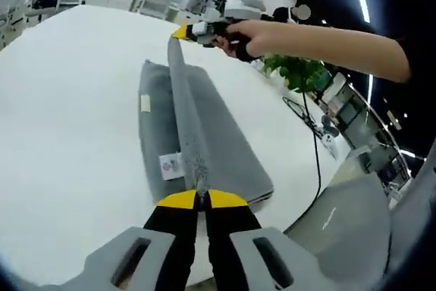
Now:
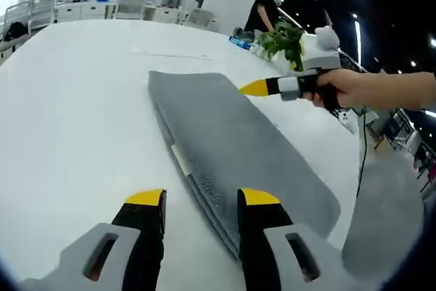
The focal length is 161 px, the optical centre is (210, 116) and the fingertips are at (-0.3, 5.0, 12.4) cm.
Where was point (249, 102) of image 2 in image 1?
[218, 96]
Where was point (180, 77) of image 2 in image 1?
[167, 67]
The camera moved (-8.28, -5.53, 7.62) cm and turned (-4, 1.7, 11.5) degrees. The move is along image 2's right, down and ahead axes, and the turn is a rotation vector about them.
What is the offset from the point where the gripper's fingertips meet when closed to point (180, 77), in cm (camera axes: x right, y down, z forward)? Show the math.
Match in image 1: (167, 67)
Lens distortion: too large to triangulate
Depth by eye ~ 31.9 cm
Right of the camera ~ -6.1 cm
Down from the camera ~ -8.1 cm
From the fingertips = (right, down, depth) - fingertips = (-6.1, -8.1, 31.9) - (-0.3, 5.0, 12.4) = (-5.8, -13.1, 19.5) cm
Between the fingers? no
